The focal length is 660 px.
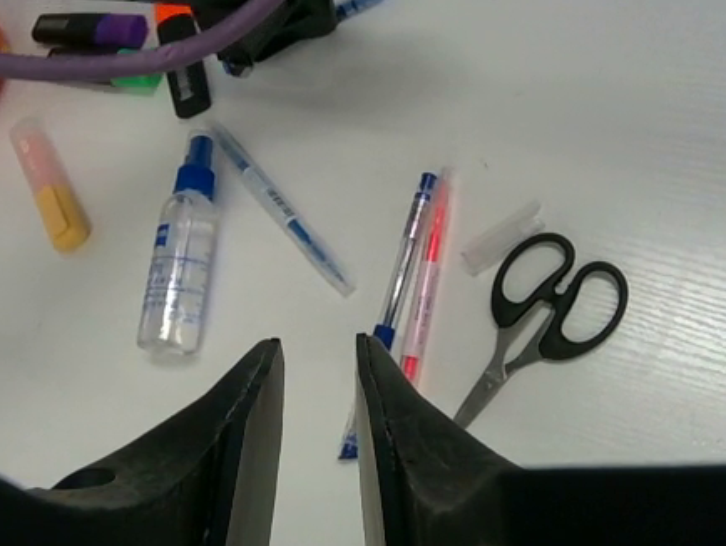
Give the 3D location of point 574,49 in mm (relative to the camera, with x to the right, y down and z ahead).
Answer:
(111, -117, 347)

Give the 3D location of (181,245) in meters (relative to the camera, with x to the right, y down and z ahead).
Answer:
(-0.099, -0.015, 0.357)

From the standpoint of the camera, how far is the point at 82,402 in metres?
0.374

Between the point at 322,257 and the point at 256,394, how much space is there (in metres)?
0.240

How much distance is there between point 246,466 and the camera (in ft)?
0.337

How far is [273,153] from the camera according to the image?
1.276 ft

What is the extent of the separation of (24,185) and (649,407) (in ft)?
1.346

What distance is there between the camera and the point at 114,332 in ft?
1.257

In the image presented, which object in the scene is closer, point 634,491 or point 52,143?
point 634,491

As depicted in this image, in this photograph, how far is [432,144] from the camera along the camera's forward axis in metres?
0.356

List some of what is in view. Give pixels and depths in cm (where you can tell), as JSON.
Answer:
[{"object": "yellow marker", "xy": [51, 188], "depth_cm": 41.9}, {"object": "clear pen cap", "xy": [501, 238]}, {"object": "clear blue-capped bottle", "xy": [179, 265]}, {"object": "red pen", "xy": [429, 278], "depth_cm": 32.7}, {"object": "blue pen", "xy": [405, 253], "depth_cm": 33.8}]

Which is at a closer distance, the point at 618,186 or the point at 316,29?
the point at 618,186

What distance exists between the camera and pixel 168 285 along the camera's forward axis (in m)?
0.350

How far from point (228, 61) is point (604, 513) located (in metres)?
0.333

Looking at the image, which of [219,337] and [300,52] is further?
[300,52]

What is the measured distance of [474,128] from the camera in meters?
0.352

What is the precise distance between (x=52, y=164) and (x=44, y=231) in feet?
0.155

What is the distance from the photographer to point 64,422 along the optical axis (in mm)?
373
